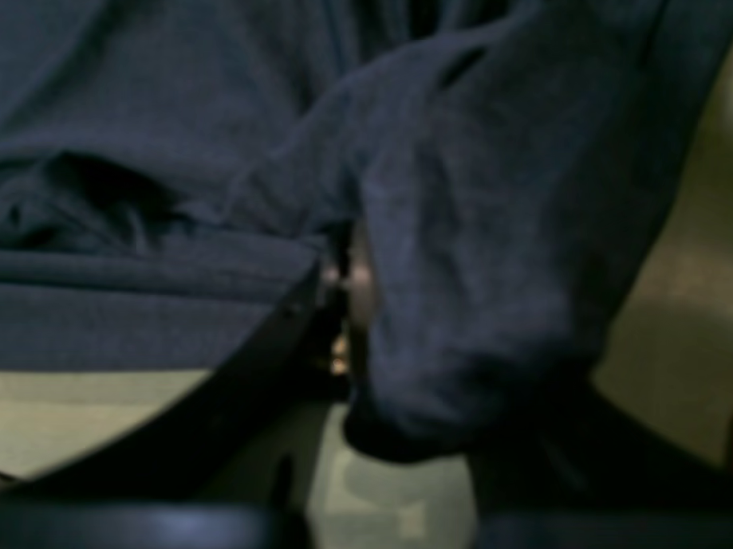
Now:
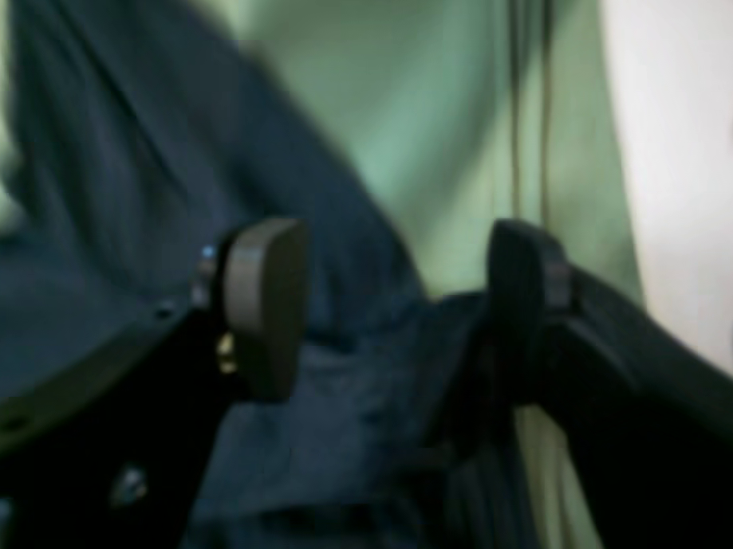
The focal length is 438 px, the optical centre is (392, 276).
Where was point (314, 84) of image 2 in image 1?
out of view
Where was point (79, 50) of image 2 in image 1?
out of view
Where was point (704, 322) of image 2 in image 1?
out of view
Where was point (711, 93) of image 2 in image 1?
out of view
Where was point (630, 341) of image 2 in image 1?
on the gripper
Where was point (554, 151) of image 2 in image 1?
out of view
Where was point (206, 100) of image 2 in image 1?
out of view
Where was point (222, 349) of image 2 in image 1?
on the gripper
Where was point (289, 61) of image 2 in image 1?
out of view
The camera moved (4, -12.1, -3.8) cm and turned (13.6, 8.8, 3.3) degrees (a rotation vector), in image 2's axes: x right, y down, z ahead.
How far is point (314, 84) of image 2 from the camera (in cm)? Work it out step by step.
In image 1: out of view, so can't triangulate
Depth ≈ 21.2 cm
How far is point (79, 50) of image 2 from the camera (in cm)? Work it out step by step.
In image 1: out of view, so can't triangulate
Depth ≈ 22.8 cm
